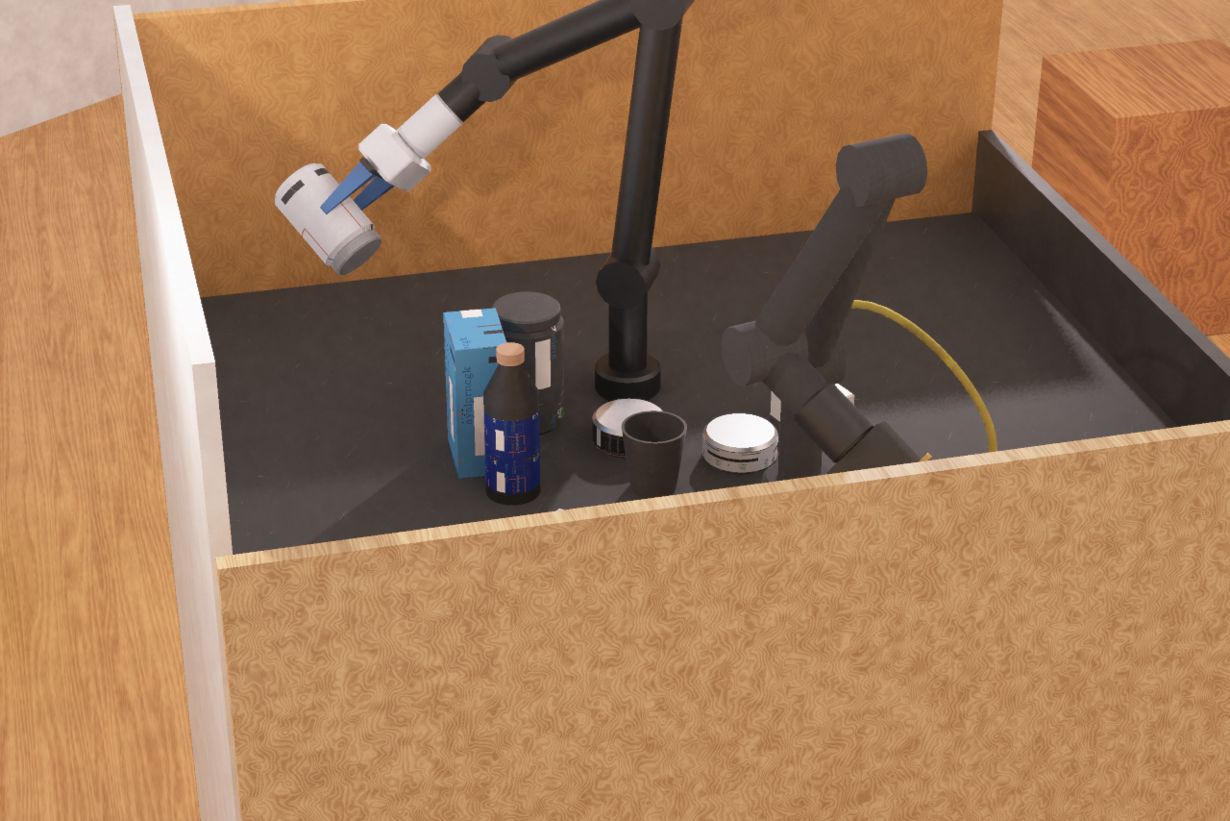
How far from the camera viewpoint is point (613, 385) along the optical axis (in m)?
2.759

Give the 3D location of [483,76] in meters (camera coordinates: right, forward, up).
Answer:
(-0.155, 2.746, 0.394)

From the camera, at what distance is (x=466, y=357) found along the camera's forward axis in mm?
2546

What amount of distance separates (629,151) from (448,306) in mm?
460

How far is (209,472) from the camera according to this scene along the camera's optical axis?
207.6 centimetres

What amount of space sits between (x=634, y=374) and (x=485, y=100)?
0.369 metres

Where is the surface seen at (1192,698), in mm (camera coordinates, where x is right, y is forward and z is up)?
(590, 2381, -294)

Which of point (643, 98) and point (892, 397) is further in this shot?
point (892, 397)

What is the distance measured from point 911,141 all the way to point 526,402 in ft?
1.727

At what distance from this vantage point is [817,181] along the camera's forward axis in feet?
10.427

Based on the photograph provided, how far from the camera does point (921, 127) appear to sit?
317.9 cm

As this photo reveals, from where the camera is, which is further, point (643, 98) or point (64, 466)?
point (64, 466)

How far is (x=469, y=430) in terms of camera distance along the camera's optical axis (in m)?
2.592

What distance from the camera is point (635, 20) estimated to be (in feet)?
8.420

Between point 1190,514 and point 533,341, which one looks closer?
point 1190,514

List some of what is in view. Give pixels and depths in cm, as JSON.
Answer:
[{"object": "can", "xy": [740, 443], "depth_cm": 262.2}, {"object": "jar", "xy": [332, 230], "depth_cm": 276.0}]

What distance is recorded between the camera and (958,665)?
2.279 m

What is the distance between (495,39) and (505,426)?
1.715ft
